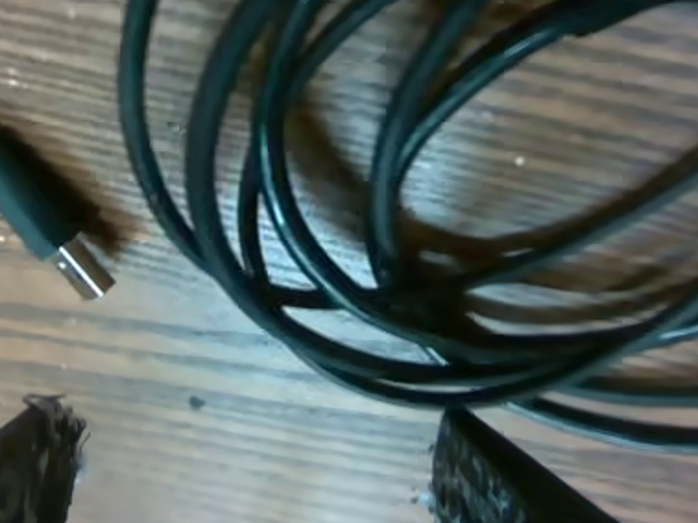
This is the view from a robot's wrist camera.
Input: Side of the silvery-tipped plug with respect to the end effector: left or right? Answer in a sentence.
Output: Relative to the gripper, the silvery-tipped plug is on the left.
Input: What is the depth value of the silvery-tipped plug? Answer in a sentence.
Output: The silvery-tipped plug has a depth from the camera of 0.125 meters.
